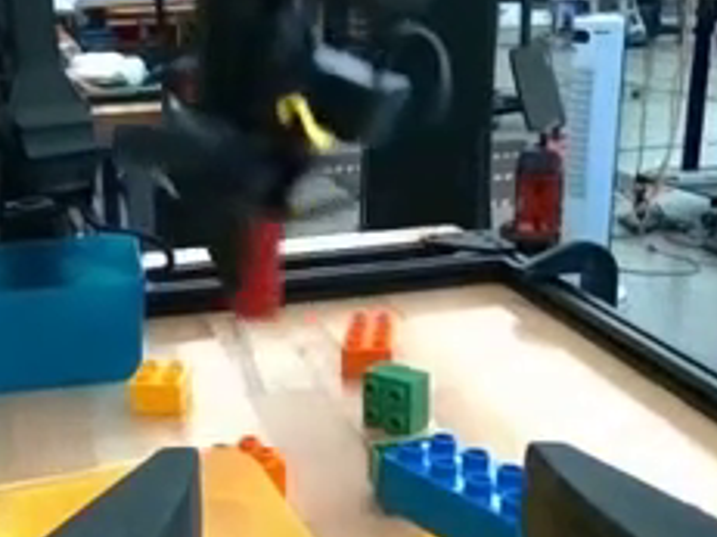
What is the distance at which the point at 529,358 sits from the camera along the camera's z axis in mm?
645

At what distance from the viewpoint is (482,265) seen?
85.9cm

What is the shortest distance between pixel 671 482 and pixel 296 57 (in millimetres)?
274

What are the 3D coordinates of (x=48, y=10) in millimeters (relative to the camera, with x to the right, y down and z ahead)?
(-210, -174, 675)

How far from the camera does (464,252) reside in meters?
0.884

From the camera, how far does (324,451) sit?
516 millimetres

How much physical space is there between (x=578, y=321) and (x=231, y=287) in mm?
271

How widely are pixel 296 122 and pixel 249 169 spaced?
1.31 inches

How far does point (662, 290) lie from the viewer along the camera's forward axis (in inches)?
137.21

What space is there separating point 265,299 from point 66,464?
0.473 feet

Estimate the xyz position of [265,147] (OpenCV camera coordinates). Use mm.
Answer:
(-49, -61, 517)

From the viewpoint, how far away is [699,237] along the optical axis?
156.99 inches

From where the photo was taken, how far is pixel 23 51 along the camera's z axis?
2.191 feet

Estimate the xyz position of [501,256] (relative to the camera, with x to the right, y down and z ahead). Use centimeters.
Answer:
(11.7, -0.9, 86.5)

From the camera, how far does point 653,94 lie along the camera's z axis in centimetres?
420.8

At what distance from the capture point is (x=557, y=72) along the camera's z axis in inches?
135.59

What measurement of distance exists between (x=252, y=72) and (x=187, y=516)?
437 millimetres
